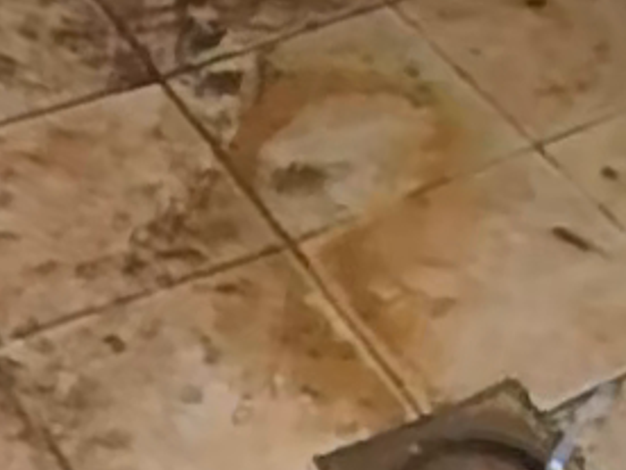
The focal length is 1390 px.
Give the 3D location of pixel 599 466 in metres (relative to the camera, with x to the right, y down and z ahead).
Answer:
(0.122, 0.099, 0.589)

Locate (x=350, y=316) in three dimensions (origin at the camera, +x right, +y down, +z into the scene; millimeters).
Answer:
(17, 38, 648)

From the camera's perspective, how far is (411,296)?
658mm

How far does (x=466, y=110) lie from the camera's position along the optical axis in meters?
0.75

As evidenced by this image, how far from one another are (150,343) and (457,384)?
0.14m

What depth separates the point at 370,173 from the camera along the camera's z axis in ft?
2.33

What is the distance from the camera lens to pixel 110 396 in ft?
1.99

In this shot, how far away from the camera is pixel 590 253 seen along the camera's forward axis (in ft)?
2.22

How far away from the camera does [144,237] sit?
67.5 cm

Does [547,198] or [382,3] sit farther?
[382,3]

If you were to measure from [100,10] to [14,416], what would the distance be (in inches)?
11.66

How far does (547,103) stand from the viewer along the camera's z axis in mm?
757

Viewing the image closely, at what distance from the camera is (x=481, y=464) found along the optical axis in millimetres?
598

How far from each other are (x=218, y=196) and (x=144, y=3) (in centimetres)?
17.0

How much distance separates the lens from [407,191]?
709 mm

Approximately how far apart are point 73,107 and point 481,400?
275 mm

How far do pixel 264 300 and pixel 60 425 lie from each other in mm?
114

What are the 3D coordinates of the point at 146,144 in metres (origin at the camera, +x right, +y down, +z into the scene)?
(-0.086, -0.047, 0.723)
